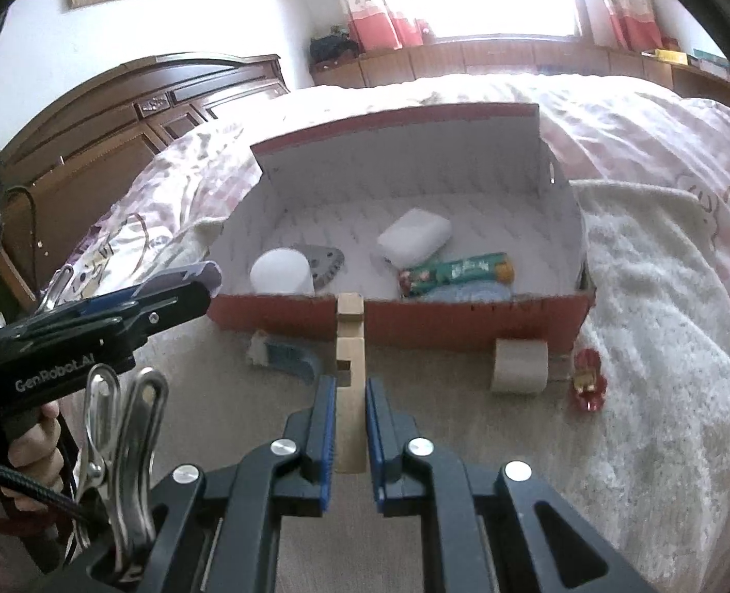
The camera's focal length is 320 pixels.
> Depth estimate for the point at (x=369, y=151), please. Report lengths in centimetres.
26.5 centimetres
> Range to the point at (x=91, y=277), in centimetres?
40.2 centimetres
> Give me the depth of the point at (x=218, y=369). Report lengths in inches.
8.9 inches
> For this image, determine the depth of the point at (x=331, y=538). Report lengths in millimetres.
128 millimetres
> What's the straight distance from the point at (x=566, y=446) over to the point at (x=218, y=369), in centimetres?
24.2 centimetres
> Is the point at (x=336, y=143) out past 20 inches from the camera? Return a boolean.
False
